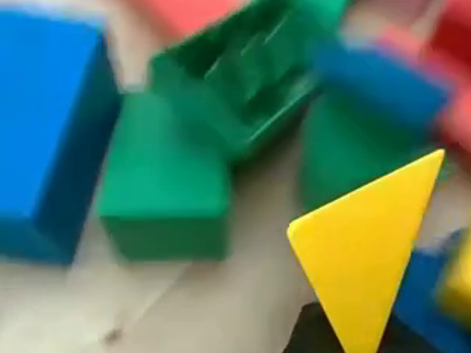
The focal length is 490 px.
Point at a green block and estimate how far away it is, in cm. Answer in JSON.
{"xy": [165, 190], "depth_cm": 11.9}
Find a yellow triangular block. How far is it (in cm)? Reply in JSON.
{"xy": [352, 238], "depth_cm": 8.9}
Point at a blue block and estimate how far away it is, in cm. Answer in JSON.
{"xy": [2, 179], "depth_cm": 10.9}
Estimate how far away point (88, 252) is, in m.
0.13
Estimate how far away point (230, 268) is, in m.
0.14
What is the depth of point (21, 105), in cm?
11.7
